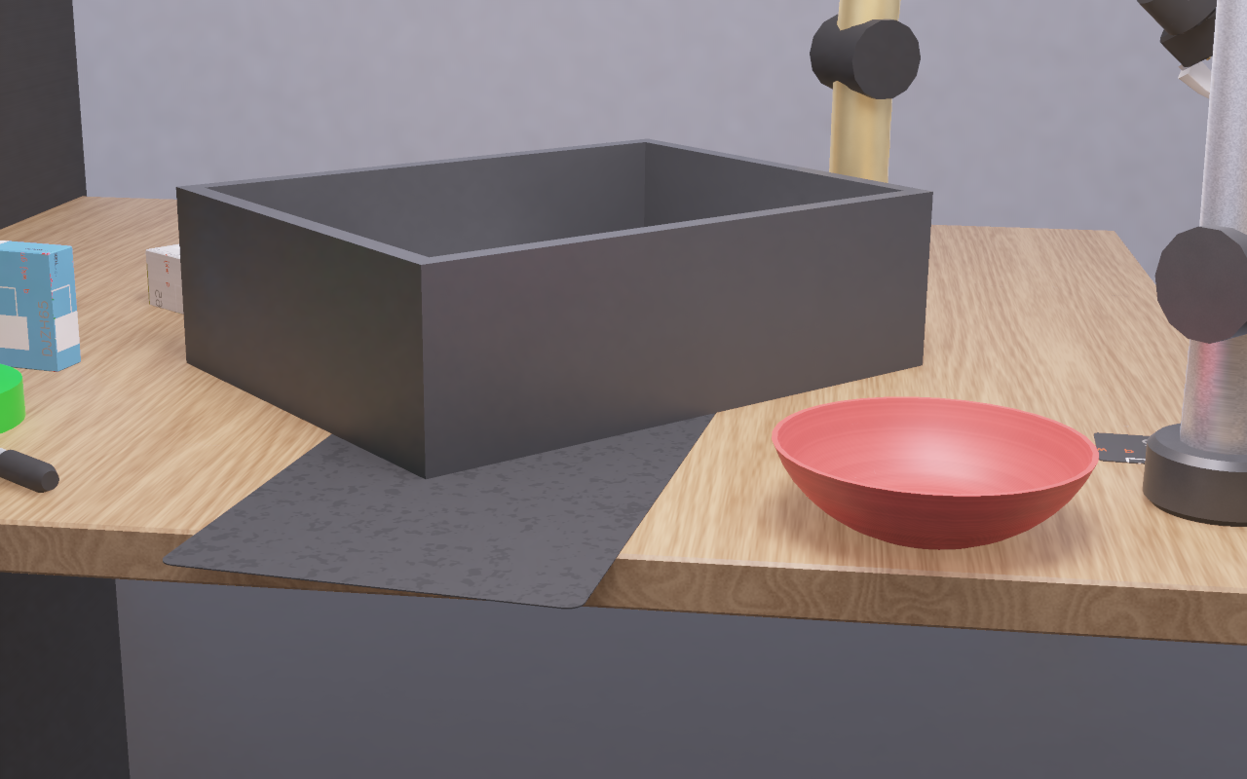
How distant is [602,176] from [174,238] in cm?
46.2

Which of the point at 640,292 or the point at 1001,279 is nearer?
the point at 640,292

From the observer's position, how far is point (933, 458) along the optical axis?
0.961 m

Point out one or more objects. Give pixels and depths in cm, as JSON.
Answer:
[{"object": "bowl", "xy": [933, 463], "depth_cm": 95.9}]

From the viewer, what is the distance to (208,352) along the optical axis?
115.9cm

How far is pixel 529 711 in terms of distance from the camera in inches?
86.48

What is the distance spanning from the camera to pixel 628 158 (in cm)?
137.1

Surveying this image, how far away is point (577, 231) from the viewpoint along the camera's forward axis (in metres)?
1.356

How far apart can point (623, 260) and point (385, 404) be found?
0.160 meters

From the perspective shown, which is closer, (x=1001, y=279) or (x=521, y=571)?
(x=521, y=571)

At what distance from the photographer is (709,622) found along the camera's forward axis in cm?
246.5

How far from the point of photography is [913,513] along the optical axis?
2.723 ft

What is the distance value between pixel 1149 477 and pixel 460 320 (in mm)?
378

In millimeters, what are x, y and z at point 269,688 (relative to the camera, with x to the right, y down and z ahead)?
(-452, 382, 2249)

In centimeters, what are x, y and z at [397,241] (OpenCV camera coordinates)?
(-16.1, -10.5, 125.7)

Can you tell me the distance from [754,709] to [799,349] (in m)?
1.165

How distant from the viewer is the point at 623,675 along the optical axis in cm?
229.9

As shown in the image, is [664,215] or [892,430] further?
[664,215]
